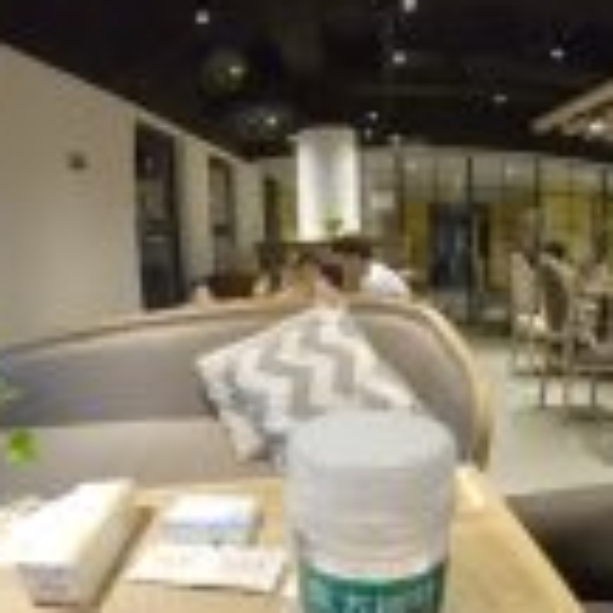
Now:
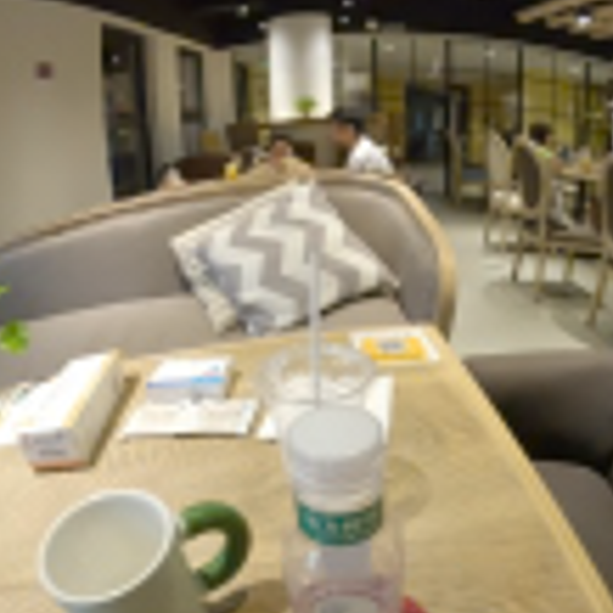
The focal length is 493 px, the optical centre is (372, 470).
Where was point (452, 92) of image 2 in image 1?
[474, 212]
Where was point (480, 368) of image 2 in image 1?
[523, 508]
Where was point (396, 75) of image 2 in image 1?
[420, 195]
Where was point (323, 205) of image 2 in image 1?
[352, 330]
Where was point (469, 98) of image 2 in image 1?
[490, 217]
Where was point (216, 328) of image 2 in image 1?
[241, 457]
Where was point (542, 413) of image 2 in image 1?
[587, 552]
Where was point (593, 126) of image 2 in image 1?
[610, 239]
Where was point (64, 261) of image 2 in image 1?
[88, 369]
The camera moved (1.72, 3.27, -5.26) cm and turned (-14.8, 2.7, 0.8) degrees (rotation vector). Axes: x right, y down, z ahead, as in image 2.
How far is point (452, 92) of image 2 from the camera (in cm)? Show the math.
Match in image 1: (474, 212)
Lens distortion: too large to triangulate
Depth by eye ≈ 454.2 cm
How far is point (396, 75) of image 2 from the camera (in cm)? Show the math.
Match in image 1: (420, 195)
Lens distortion: too large to triangulate
Depth by eye ≈ 442.8 cm
